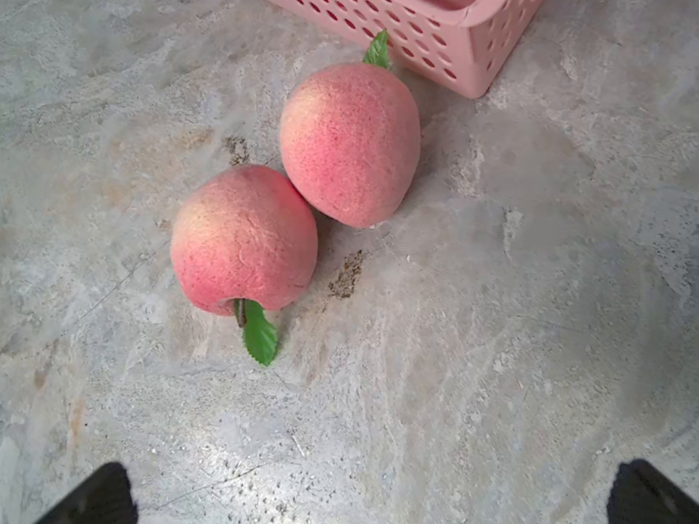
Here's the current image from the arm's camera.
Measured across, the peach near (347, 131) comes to 0.07 m.
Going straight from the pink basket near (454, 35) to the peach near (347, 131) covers 0.06 m.
